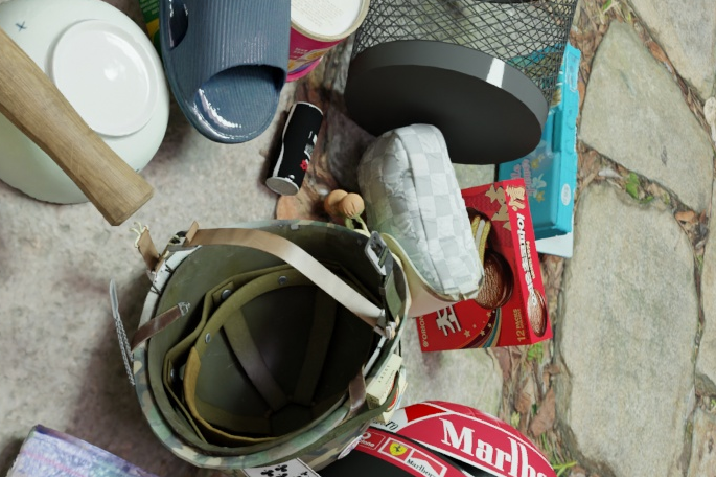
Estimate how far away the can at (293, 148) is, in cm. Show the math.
Endpoints: (311, 103), (280, 195)
Physical span ≈ 8.6 cm
Span in pixels = √((311 - 280)² + (195 - 103)²) = 97 px
Focal length ≈ 960 px
Distance = focal length × physical span / span in pixels = 960 × 8.6 / 97 = 85.1 cm
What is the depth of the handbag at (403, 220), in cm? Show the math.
Endpoints: (376, 137), (434, 311)
Physical span ≈ 16.8 cm
Span in pixels = √((434 - 376)² + (311 - 137)²) = 183 px
Distance = focal length × physical span / span in pixels = 960 × 16.8 / 183 = 88.1 cm
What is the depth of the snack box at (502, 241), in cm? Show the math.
Endpoints: (484, 185), (484, 348)
Physical span ≈ 15.8 cm
Span in pixels = 348 - 185 = 163 px
Distance = focal length × physical span / span in pixels = 960 × 15.8 / 163 = 93.1 cm
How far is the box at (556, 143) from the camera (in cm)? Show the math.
Endpoints: (566, 45), (556, 255)
Physical span ≈ 24.4 cm
Span in pixels = √((566 - 556)² + (255 - 45)²) = 210 px
Distance = focal length × physical span / span in pixels = 960 × 24.4 / 210 = 111.5 cm
